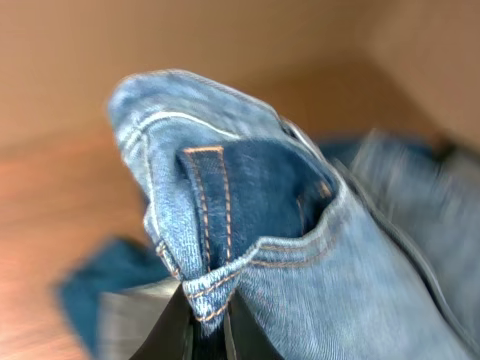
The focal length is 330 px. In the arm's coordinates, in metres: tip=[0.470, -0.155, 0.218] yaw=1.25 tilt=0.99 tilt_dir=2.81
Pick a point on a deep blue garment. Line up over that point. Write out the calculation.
Deep blue garment: at (124, 266)
Going straight down, the gripper lands at: (201, 354)
Offset right in the picture ≈ -0.075 m
Offset up in the picture ≈ 0.073 m
Picture right, in the arm's axes = (cos(yaw), sin(yaw)) = (cos(1.25), sin(1.25)) = (0.315, 0.949)
Picture up, in the arm's axes = (-sin(yaw), cos(yaw)) = (-0.949, 0.315)
Move = offset right · picture right + offset up · picture up = -0.075 · (0.315, 0.949) + 0.073 · (-0.949, 0.315) = (-0.093, -0.048) m
Goal = tip + move = (0.470, -0.155) + (-0.093, -0.048) = (0.377, -0.203) m
Distance to move = √((-0.093)² + (-0.048)²) = 0.105 m
Lined up to begin with (within 0.02 m)? 0.105 ≥ 0.02, so no
